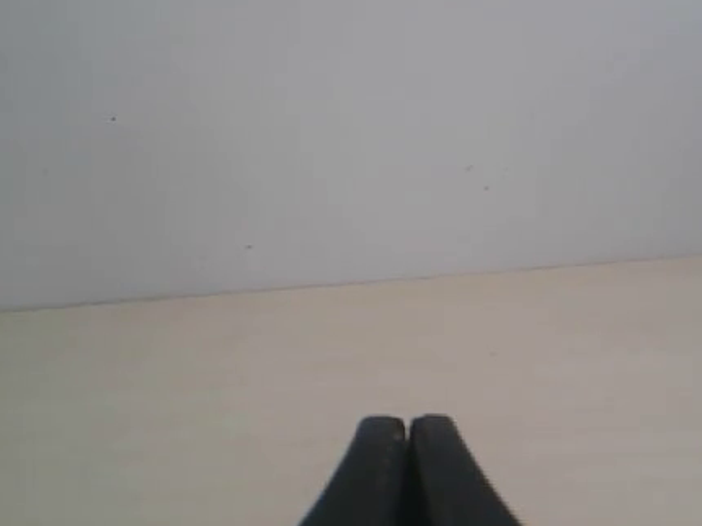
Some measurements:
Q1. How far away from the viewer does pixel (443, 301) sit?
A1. 26.1 inches from the camera.

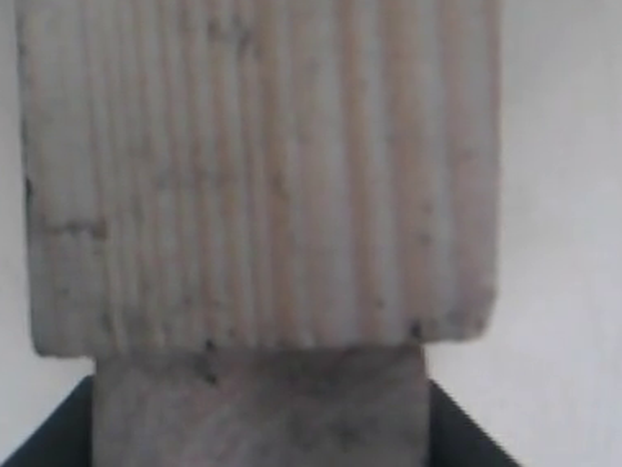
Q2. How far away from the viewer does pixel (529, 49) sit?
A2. 5.5 inches from the camera.

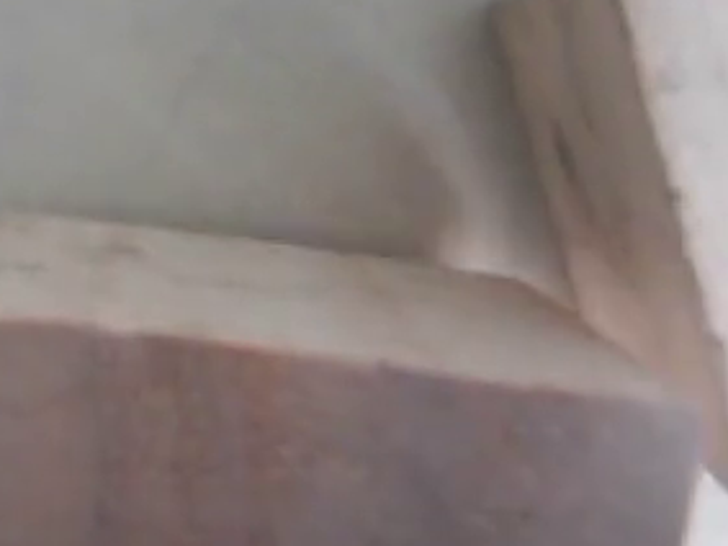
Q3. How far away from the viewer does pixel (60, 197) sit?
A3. 5.9 inches from the camera.

